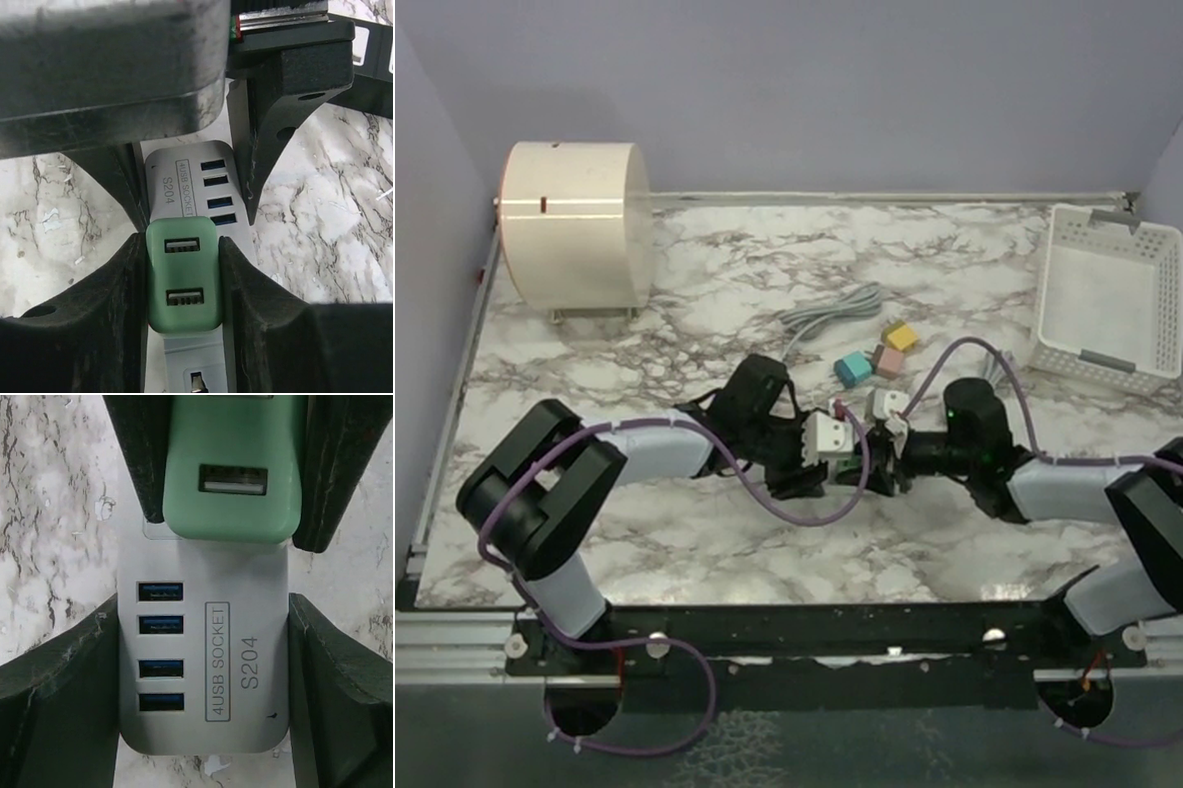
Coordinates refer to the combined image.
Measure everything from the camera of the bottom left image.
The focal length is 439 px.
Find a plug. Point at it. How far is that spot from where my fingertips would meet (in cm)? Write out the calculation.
Where the fingertips would meet: pixel (210, 605), depth: about 14.9 cm
Plug: pixel (234, 433), depth: about 8.0 cm
Forward = object depth - fingertip depth = 8.0 - 14.9 = -6.9 cm
Right of the fingertips: about 0.8 cm
Down from the fingertips: about -4.0 cm
Distance = sqrt(forward^2 + right^2 + down^2) = sqrt((-6.9)^2 + 0.8^2 + (-4.0)^2) = 8.0 cm
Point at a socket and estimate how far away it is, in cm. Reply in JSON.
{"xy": [204, 692], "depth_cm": 12.2}
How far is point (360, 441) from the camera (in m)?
0.07
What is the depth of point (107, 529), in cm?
16.2
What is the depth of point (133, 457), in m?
0.08
